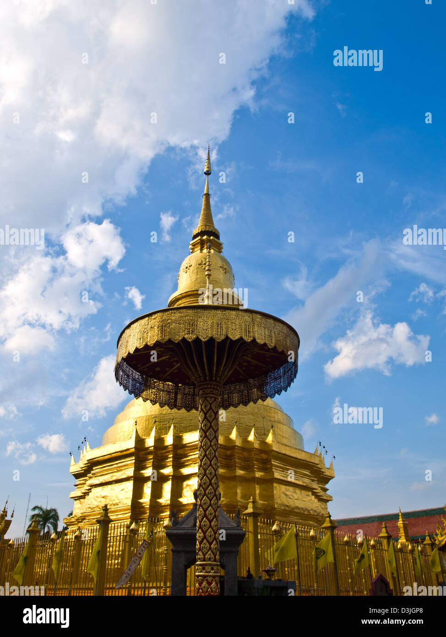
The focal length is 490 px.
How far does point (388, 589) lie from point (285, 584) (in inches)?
134

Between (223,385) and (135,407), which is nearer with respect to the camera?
(223,385)

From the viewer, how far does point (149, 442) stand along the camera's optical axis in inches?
853

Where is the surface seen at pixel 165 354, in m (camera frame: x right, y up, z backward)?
(-1.14, -0.72, -9.81)

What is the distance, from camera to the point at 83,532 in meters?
13.7

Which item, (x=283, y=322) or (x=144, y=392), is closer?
(x=283, y=322)

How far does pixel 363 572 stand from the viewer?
47.2 ft

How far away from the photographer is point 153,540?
11117 mm

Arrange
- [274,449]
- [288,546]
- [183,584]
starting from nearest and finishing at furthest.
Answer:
[183,584] < [288,546] < [274,449]

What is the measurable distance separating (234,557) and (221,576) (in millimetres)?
403

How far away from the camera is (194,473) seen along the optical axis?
20484 mm

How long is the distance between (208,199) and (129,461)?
12.6m

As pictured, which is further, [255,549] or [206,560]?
[255,549]

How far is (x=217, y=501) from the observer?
805 centimetres

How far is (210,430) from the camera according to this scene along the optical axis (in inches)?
336

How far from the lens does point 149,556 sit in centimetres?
1127

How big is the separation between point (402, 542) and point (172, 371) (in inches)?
611

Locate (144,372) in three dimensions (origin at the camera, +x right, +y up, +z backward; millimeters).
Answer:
(-1704, -1174, -10680)

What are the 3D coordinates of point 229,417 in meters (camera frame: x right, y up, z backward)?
(0.29, -4.63, -22.94)

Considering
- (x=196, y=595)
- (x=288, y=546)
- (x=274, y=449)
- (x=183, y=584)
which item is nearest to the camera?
(x=196, y=595)

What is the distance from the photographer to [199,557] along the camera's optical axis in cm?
782

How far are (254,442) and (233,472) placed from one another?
1.72 meters

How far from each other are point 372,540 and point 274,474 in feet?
20.8
